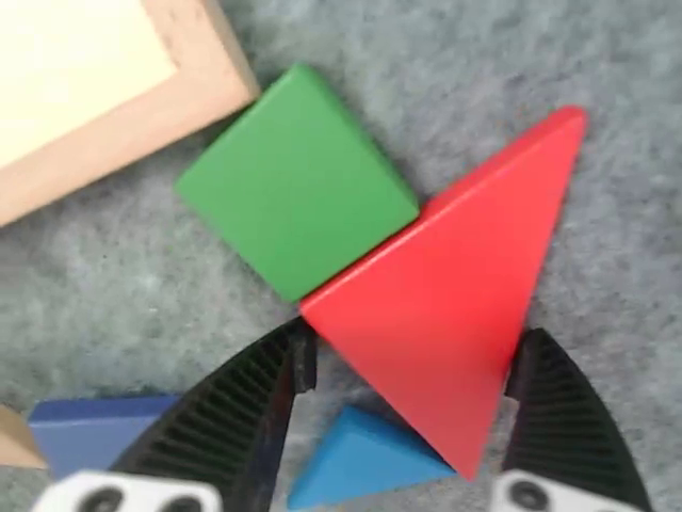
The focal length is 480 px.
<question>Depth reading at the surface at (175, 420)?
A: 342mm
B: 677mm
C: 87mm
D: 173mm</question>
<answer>C</answer>
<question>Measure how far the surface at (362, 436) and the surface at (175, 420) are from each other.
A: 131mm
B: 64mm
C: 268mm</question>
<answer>B</answer>
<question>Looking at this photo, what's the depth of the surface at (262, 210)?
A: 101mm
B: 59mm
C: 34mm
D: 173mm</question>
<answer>A</answer>
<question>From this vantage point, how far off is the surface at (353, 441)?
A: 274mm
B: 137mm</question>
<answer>B</answer>
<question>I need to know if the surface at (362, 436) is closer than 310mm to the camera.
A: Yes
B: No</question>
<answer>A</answer>
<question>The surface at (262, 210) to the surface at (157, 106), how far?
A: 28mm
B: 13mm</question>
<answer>A</answer>
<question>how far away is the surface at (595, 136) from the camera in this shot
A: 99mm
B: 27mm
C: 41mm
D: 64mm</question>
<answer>A</answer>
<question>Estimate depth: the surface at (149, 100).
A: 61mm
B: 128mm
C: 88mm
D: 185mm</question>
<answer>C</answer>
